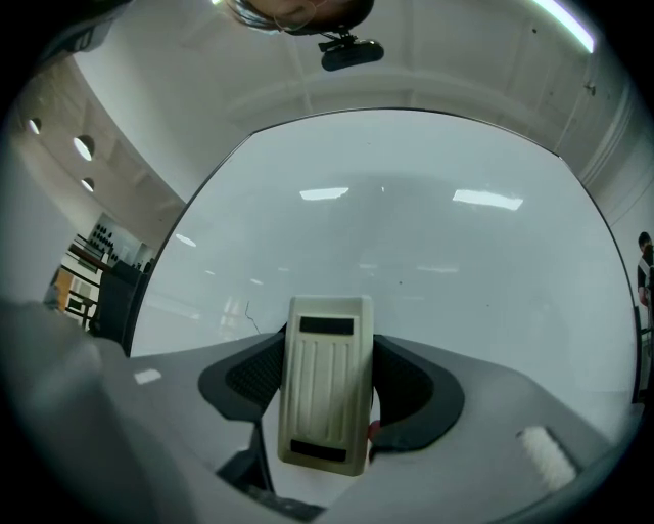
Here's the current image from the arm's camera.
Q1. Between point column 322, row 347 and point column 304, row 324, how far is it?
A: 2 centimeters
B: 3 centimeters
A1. A

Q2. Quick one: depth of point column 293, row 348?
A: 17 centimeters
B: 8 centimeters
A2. B

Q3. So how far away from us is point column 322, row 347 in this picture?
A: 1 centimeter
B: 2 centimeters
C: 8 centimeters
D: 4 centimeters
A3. C

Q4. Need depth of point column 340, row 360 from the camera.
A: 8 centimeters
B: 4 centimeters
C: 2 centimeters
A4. A

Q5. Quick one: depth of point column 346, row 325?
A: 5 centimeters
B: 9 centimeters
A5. B

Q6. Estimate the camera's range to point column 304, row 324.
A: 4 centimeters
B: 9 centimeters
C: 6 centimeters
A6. B

